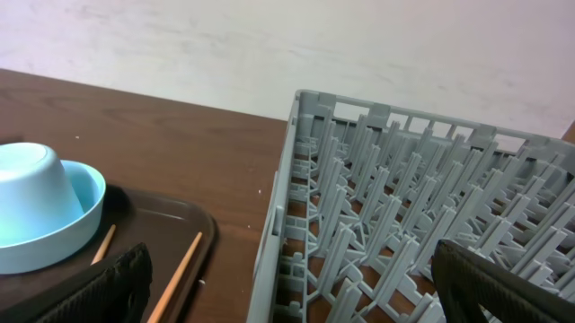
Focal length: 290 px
Suppose the image is a map with north at the top. Is the cup located at column 26, row 194 north of the chopstick located at column 178, row 275? Answer: yes
Is the pixel column number of the cup located at column 26, row 194 lower than that of the image's centre column? Answer: yes
If you crop this photo from the bottom edge upward, is the chopstick located at column 178, row 275 the last of the two to be cut away, compared with the cup located at column 26, row 194? Answer: no
If someone looks at this photo as it is, which side, right or left, should they search for the cup located at column 26, row 194? Answer: left
Fill the blank with left or right so the sentence is correct for the camera view: 'The gripper is not to the ___ of the chopstick located at column 178, row 275.' Answer: left
If the chopstick located at column 178, row 275 were pushed farther away from the gripper in the camera view, which side of the gripper would it end up on, left or right? Answer: left
